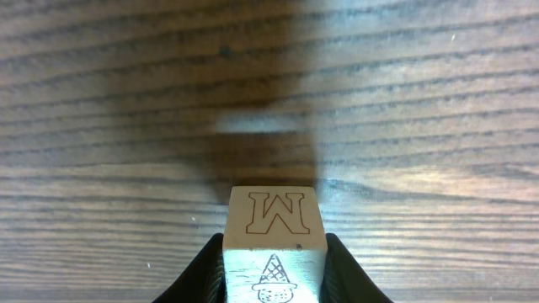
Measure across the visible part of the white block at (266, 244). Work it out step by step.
Real span ≈ 3.0 cm
Edge pixels: (223, 244), (326, 244)
Apparent span = 326 − 223 = 103 px
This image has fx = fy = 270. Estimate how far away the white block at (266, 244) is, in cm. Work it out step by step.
Depth = focal length × real span ÷ apparent span = 270 × 3.0 ÷ 103 = 7.9 cm
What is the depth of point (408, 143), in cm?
9.4
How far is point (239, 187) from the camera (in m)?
0.100
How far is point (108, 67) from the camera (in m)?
0.080
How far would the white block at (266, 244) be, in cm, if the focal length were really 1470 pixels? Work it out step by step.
Depth = focal length × real span ÷ apparent span = 1470 × 3.0 ÷ 103 = 42.8 cm
